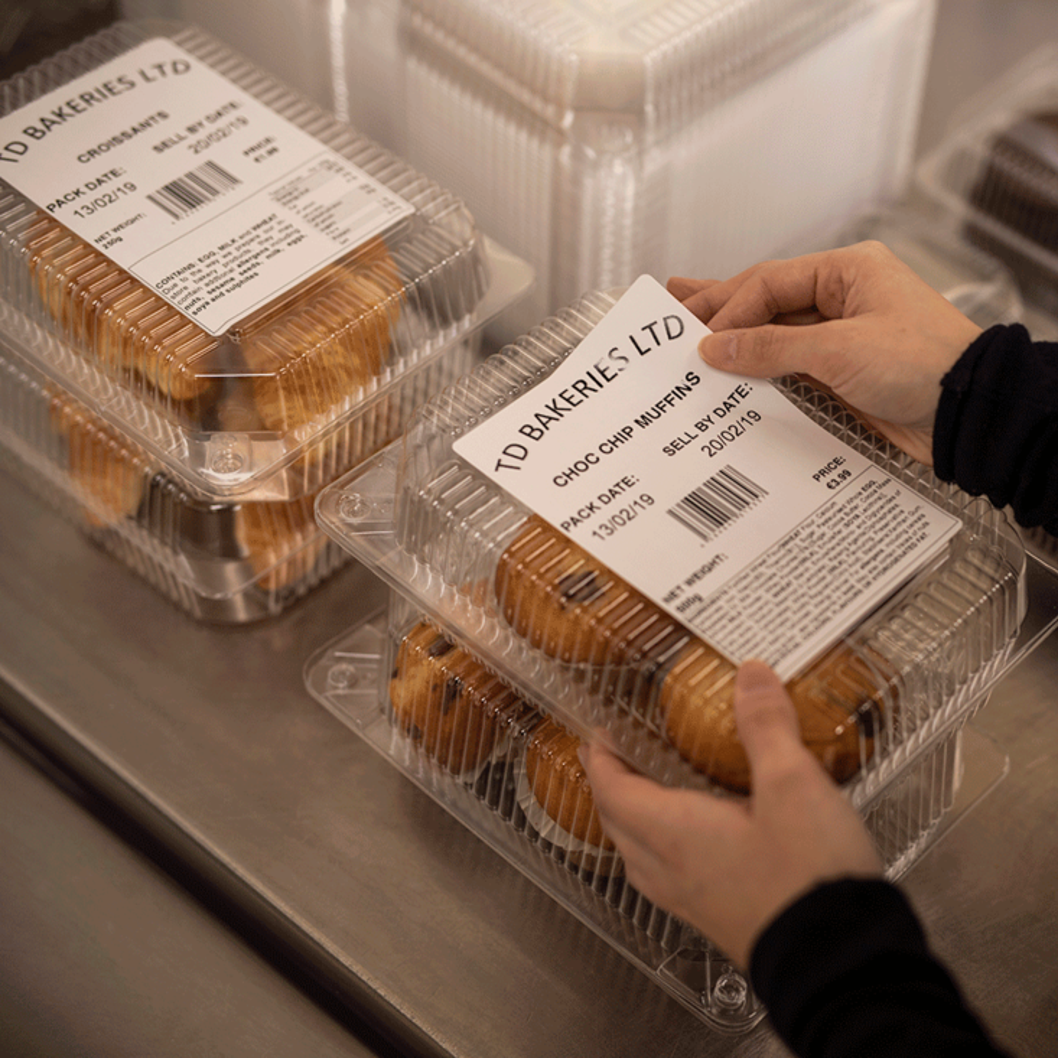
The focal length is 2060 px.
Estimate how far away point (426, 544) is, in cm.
66.2
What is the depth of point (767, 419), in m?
0.67
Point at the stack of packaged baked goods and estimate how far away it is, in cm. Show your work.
Location: (657, 601)
Endpoints: (334, 537), (1045, 632)
Apparent size = sqrt((1045 - 334)**2 + (632 - 537)**2) = 717 px
Actual size ~ 22.8 cm
Depth = focal length * actual size / apparent size = 2060 * 22.8 / 717 = 65.5 cm
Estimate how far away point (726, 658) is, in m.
0.61
